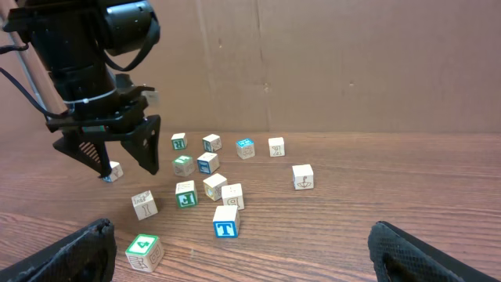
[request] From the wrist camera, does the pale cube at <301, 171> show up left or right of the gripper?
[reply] Right for the pale cube at <301, 171>.
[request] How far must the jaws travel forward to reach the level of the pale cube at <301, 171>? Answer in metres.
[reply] Approx. 0.282 metres.
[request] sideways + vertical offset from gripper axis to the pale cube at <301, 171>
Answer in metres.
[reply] It's 0.084 metres right and 0.145 metres down.
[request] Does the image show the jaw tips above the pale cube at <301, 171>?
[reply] No.
